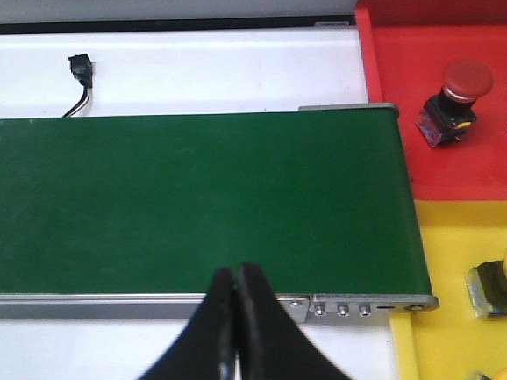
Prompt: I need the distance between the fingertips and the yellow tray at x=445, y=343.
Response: 26.5 cm.

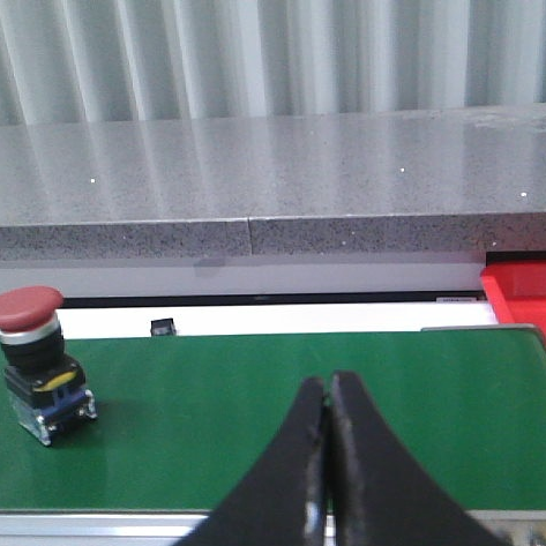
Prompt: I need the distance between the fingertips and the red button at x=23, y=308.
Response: 21.6 cm.

